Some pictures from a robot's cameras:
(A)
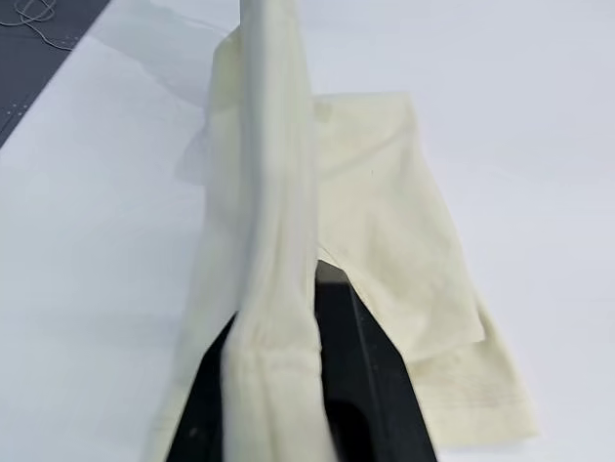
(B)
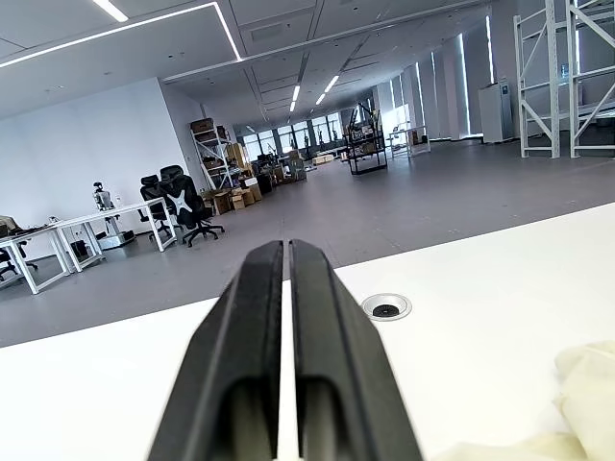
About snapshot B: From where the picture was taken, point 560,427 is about 19.8 cm away.
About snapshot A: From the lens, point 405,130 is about 22.3 cm away.
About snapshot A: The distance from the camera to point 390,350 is 6.1 cm.
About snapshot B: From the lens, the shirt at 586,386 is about 21.9 cm away.
